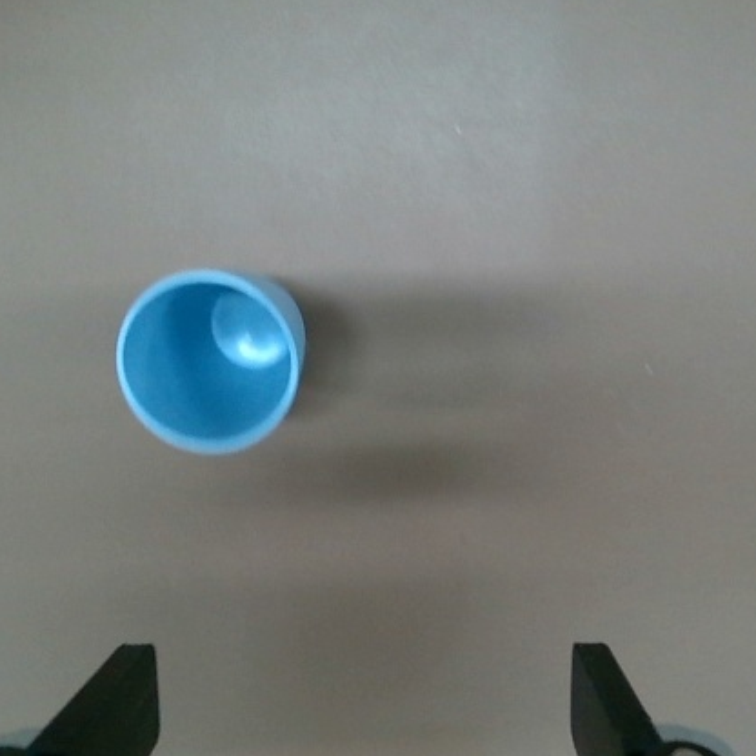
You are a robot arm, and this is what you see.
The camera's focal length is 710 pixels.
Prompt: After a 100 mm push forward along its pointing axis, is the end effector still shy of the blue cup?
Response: Yes.

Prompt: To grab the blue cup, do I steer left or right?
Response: Left.

